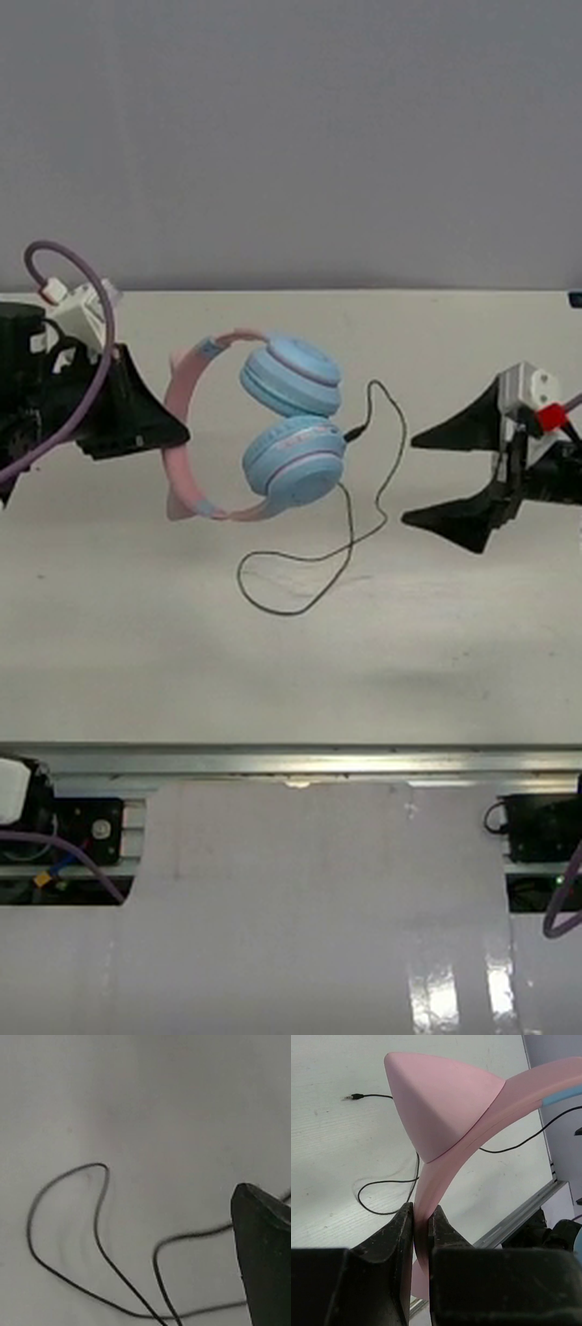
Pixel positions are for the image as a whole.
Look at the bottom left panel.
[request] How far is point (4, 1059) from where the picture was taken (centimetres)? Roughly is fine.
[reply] 53 cm.
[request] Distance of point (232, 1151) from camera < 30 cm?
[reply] nope
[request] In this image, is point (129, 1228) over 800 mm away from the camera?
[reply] nope
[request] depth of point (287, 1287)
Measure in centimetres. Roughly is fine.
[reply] Estimated at 11 cm.
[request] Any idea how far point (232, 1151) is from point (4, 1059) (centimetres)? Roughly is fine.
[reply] Approximately 25 cm.
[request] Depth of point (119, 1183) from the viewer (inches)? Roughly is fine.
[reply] Looks like 18 in.
